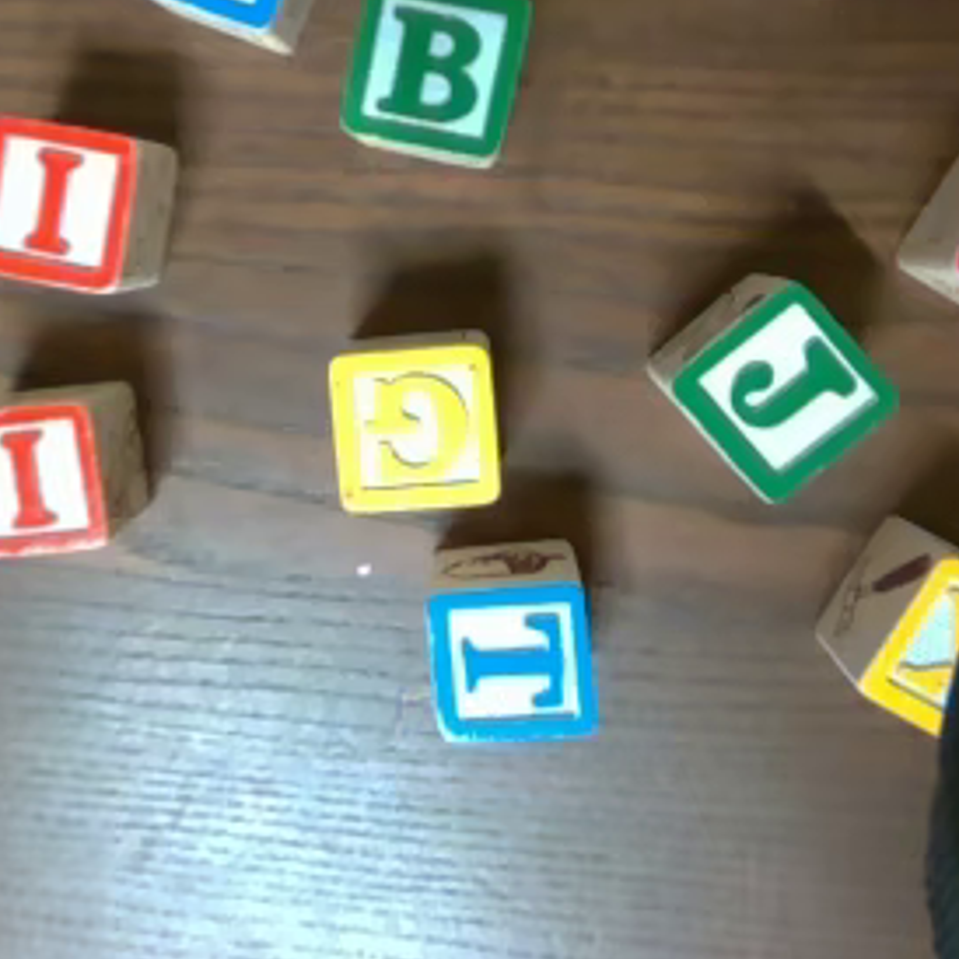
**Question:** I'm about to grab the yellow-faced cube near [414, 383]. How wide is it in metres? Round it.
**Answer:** 0.03

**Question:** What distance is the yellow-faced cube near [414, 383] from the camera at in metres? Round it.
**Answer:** 0.21

